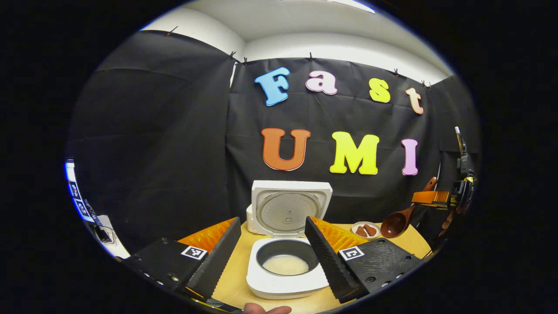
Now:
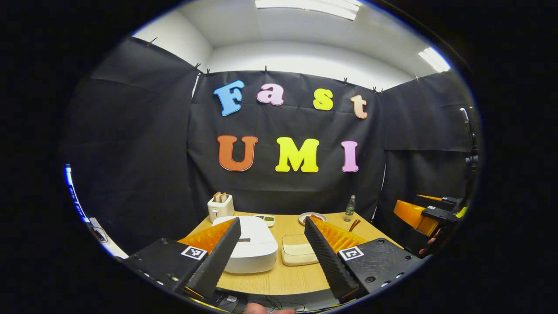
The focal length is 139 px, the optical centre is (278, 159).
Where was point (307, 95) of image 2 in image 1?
[362, 84]
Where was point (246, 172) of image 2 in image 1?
[294, 173]
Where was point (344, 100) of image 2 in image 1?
[399, 92]
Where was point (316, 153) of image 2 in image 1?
[376, 152]
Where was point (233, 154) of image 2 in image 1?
[280, 150]
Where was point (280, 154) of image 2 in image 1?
[335, 151]
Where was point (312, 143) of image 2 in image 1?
[371, 140]
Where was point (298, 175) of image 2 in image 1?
[355, 177]
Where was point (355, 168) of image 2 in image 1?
[415, 171]
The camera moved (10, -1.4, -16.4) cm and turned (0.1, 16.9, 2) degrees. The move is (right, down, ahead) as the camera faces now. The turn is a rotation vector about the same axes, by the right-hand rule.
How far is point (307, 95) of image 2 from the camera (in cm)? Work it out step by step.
Match in image 1: (362, 84)
Lens distortion: too large to triangulate
Estimated depth ~ 105.1 cm
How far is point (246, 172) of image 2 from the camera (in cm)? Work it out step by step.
Match in image 1: (294, 173)
Lens distortion: small
Corrected for the turn = (294, 173) rotated by (-0.1, -16.9, -2) degrees = (253, 174)
Disparity in x = 253 - 246 = 7 px, too small to triangulate
Estimated depth ~ 102.8 cm
